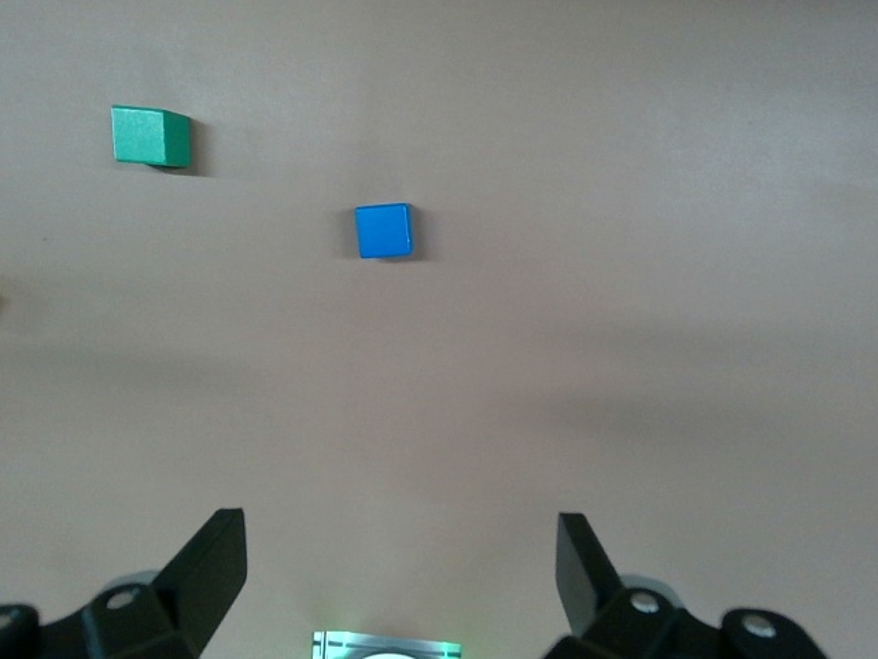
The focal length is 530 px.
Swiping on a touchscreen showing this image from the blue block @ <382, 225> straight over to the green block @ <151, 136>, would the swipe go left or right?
Left

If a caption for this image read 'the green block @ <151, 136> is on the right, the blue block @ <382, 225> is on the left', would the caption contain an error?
Yes

